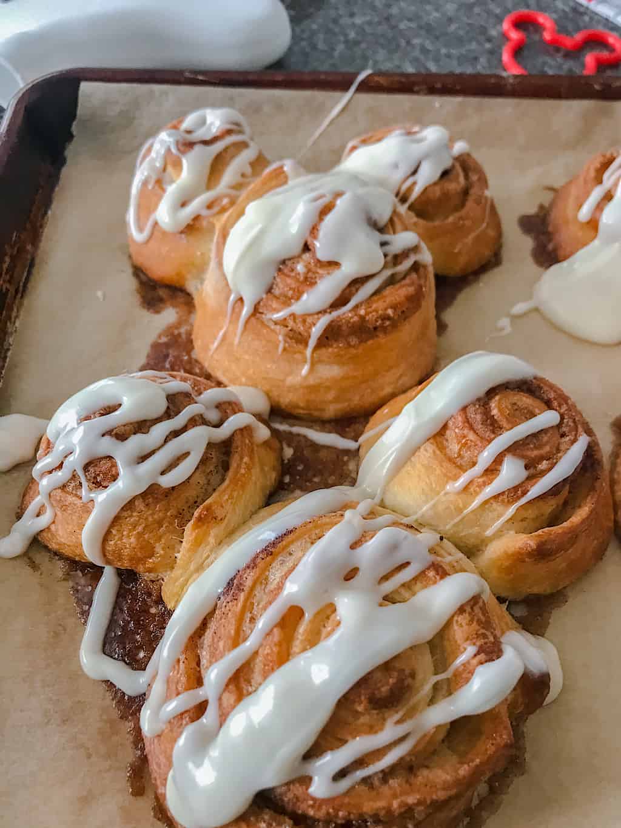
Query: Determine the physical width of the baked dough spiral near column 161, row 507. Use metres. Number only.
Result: 0.058
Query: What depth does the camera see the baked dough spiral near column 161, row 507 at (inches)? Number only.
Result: 9.5
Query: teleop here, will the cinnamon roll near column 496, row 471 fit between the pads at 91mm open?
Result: yep
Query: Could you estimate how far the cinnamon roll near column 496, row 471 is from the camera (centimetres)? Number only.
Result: 23.8
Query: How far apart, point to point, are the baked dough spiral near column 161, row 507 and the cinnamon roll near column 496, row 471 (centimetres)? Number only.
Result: 7.4
